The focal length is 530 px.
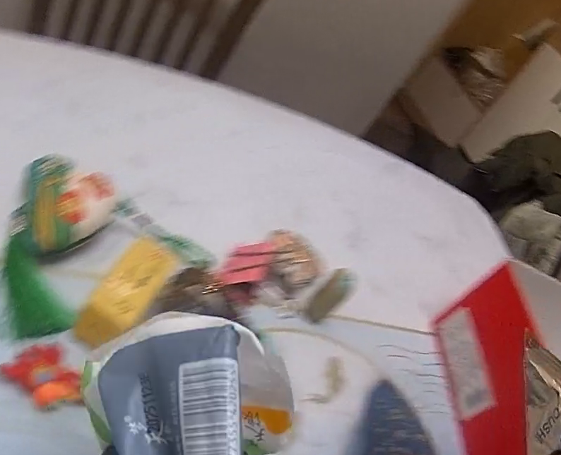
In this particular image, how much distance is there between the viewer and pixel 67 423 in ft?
0.847

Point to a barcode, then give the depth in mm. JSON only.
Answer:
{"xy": [210, 425], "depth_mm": 115}

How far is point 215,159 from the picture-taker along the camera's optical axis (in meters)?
0.494

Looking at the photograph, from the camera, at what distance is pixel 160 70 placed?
55.7 cm

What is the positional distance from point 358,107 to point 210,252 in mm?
1193

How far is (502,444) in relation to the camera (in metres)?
0.380

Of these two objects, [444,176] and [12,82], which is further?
[444,176]

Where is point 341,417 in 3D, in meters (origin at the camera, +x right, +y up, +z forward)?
(0.047, -0.136, 0.365)

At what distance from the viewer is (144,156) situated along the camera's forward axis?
1.457 feet

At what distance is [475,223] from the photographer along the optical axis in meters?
0.721

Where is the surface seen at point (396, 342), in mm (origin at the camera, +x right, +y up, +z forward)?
(105, -98, 454)

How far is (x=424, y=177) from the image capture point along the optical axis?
719 millimetres

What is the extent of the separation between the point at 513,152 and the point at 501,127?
921 millimetres

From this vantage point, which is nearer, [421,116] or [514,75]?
[514,75]

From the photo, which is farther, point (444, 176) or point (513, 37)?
point (513, 37)

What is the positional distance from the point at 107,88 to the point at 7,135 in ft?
0.435

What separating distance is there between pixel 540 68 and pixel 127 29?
2128mm

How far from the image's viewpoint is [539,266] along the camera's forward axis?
1.439m
